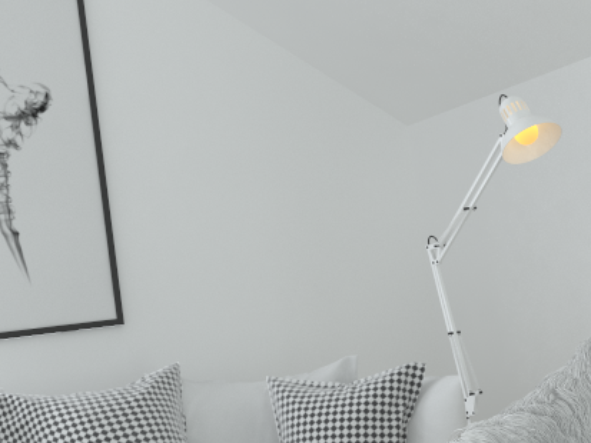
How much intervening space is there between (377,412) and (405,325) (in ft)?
3.78

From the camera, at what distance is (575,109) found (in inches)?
148

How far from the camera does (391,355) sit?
14.4ft

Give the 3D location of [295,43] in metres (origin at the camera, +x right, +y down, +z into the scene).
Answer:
(0.00, -0.60, 4.30)

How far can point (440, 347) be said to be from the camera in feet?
14.7

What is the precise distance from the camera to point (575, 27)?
3571 millimetres

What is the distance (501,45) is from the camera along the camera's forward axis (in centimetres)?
381

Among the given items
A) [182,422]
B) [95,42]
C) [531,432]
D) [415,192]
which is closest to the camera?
[531,432]

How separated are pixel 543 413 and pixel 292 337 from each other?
170 centimetres

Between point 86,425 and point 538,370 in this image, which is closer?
point 86,425

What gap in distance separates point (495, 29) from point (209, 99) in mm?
1003

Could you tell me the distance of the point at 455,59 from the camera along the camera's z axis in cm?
399

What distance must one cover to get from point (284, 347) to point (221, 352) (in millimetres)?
225

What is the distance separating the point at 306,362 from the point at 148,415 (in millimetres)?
929

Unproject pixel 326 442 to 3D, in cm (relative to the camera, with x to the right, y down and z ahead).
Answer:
(8, 57, 329)

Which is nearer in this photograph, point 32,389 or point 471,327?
point 32,389

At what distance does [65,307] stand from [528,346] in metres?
1.45

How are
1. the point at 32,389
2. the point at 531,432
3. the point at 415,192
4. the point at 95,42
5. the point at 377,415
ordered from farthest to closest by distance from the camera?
1. the point at 415,192
2. the point at 95,42
3. the point at 32,389
4. the point at 377,415
5. the point at 531,432

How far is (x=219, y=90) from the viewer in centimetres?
423

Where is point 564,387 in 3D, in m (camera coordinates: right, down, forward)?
(0.58, 0.36, 2.68)

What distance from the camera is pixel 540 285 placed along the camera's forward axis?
396cm

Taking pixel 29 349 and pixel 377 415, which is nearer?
pixel 377 415

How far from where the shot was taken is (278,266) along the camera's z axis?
423cm
